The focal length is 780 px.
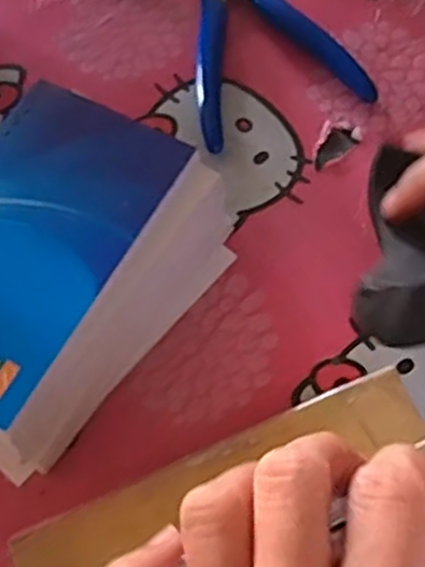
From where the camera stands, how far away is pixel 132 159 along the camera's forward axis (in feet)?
1.05

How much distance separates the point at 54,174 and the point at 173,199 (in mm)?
49

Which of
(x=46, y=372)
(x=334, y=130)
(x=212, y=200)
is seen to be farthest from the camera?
(x=334, y=130)

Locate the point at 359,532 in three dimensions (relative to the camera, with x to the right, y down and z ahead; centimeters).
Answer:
(3.6, 6.1, 19.4)

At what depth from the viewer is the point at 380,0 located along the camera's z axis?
15.79 inches

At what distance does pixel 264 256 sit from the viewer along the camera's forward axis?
349 millimetres

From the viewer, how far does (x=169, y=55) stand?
0.40 metres

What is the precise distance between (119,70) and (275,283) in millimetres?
140

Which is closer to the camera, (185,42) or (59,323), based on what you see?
(59,323)

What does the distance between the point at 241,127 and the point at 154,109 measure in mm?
44

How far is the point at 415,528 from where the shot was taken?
0.632ft

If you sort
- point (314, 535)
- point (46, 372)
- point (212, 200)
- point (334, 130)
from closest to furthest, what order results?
point (314, 535) → point (46, 372) → point (212, 200) → point (334, 130)

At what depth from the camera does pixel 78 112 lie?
33.2cm

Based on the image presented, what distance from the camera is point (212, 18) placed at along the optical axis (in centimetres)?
39.1

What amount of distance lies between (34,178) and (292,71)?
14.5cm

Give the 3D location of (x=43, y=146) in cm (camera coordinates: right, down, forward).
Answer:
(-7.0, -5.7, 32.6)

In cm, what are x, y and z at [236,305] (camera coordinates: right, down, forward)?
(1.1, 0.9, 34.2)

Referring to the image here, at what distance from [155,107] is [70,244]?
112 millimetres

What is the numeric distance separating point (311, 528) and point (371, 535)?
1.5 cm

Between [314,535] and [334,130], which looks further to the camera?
[334,130]

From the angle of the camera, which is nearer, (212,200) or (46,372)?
(46,372)

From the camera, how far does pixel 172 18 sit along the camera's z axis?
0.41 m

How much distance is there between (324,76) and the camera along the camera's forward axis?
15.05 inches
